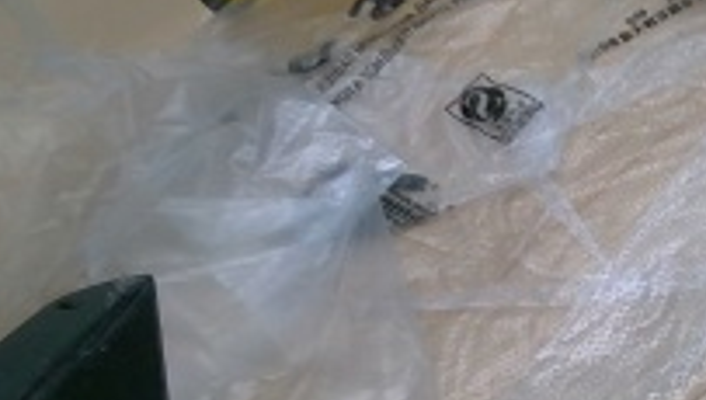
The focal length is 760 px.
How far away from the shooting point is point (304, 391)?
6.05 inches

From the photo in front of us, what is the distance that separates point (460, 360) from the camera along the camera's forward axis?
15.0 centimetres

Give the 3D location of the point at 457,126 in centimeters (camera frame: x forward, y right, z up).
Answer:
(18.2, 2.6, 1.7)

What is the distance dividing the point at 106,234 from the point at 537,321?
0.104 m

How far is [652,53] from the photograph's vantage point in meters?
0.179

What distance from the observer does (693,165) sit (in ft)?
0.522

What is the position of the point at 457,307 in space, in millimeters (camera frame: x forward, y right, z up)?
(156, 22, -23)

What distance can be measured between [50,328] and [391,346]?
86 millimetres

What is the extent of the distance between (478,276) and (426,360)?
21 mm

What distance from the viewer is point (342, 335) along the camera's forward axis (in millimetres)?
159

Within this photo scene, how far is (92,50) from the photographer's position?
229 millimetres

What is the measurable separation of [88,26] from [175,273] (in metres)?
0.099

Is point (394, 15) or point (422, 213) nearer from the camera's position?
point (422, 213)

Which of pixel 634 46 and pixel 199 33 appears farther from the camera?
pixel 199 33

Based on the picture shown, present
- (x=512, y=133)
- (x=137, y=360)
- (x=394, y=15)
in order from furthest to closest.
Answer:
(x=394, y=15) > (x=512, y=133) > (x=137, y=360)

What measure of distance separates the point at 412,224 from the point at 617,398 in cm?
5.9

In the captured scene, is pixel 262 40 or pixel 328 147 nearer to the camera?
pixel 328 147

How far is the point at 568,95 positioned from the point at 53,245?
5.04 inches

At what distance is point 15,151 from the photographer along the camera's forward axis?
188 millimetres

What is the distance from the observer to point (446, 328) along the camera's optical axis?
154mm

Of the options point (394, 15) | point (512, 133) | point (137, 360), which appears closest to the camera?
point (137, 360)

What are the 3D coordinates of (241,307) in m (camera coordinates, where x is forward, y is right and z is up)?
(0.167, -0.024, -0.024)

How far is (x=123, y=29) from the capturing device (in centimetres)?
23.0
